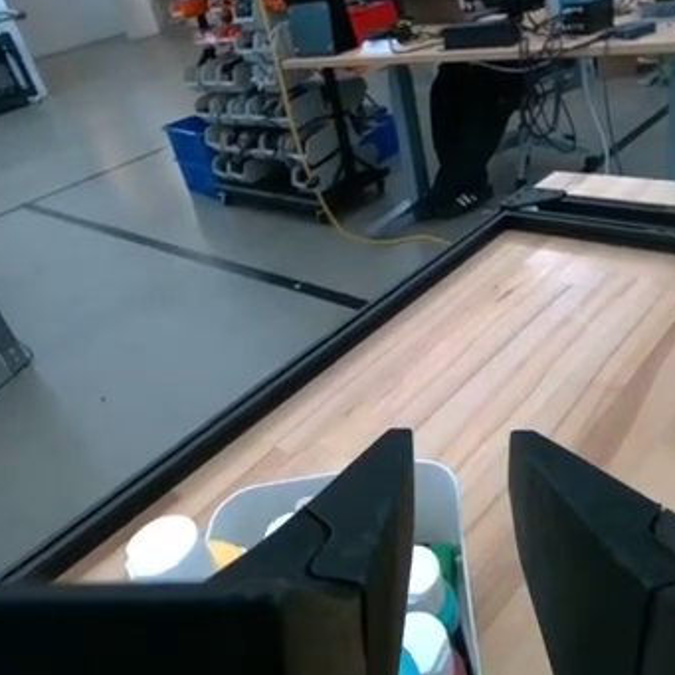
<question>Relative to the gripper's current aim, how far over and up or down is the white plastic tub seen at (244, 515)? Use m. A rough figure will do. Positive means right and up.</question>
<answer>(-0.10, -0.16)</answer>
<question>How far to go forward till I'm level with the white plastic tub? Use m. A rough figure will do.</question>
<answer>0.22</answer>
